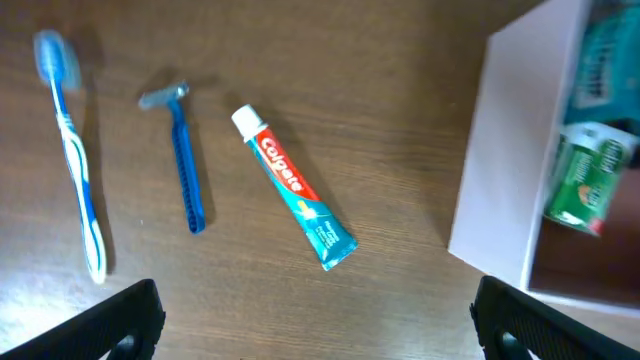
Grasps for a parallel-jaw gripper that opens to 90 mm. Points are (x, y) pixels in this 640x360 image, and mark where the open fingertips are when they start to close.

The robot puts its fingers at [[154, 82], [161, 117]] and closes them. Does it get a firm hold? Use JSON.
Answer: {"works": true}

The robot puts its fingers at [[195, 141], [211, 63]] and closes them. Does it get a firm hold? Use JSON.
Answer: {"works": false, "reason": "slips"}

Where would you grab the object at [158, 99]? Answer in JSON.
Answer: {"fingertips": [[163, 78], [171, 118]]}

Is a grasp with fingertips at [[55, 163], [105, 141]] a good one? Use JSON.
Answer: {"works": true}

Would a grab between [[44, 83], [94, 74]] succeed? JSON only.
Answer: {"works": true}

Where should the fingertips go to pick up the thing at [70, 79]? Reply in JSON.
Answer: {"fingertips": [[57, 153], [102, 147]]}

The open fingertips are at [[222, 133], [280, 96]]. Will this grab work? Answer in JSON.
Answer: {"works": false, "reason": "off_balance"}

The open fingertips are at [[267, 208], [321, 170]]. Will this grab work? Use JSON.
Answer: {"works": true}

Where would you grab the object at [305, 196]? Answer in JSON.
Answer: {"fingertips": [[270, 201], [318, 172]]}

